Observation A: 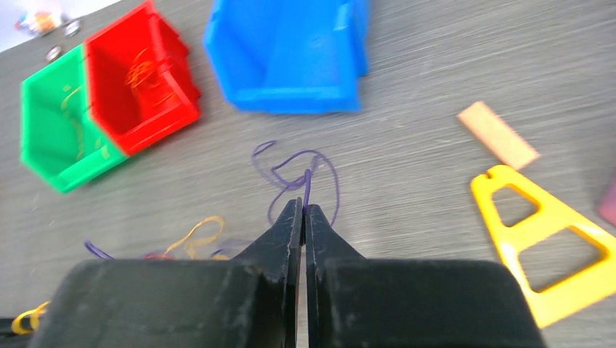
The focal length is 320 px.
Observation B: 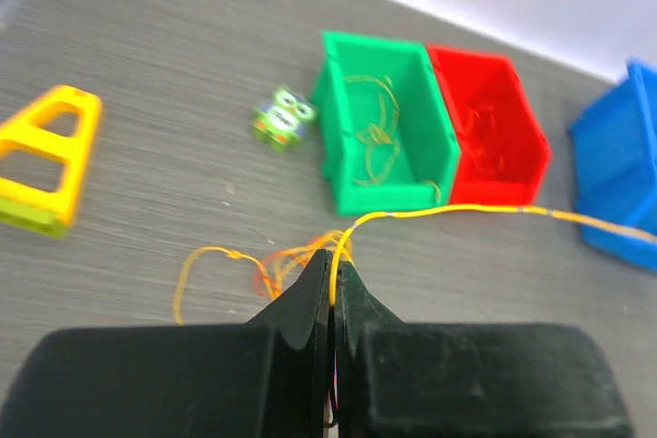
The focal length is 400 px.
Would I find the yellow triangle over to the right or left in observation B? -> Left.
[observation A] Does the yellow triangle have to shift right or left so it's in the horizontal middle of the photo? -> Left.
